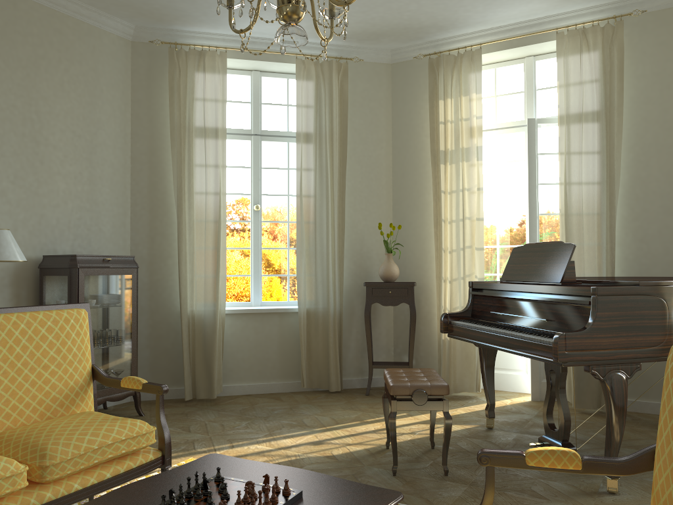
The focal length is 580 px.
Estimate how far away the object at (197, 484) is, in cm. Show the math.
Endpoints: (195, 471), (193, 494)
Physical size ≈ 8.0 cm
Size in the image = sqrt((195 - 193)^2 + (494 - 471)^2) = 23 px
Depth = focal length * physical size / size in the image = 580 * 8.0 / 23 = 201.7 cm
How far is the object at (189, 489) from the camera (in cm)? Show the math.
Endpoints: (189, 476), (189, 499)
Physical size ≈ 7.4 cm
Size in the image = 499 - 476 = 23 px
Depth = focal length * physical size / size in the image = 580 * 7.4 / 23 = 186.6 cm
